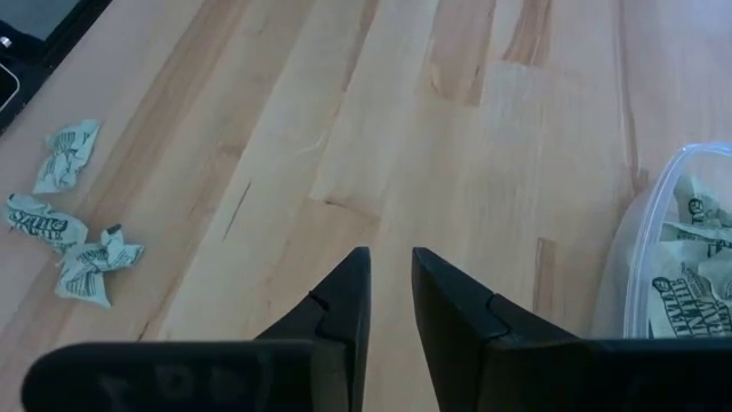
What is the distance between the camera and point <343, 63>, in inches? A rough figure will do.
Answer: It's 10 in away.
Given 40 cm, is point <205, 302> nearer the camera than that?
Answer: yep
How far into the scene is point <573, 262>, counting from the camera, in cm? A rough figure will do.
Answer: 20 cm from the camera.
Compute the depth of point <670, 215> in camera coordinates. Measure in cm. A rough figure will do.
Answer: Close to 19 cm.
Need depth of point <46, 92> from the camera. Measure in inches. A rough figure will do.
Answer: Roughly 9 in.
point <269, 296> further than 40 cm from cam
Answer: nope
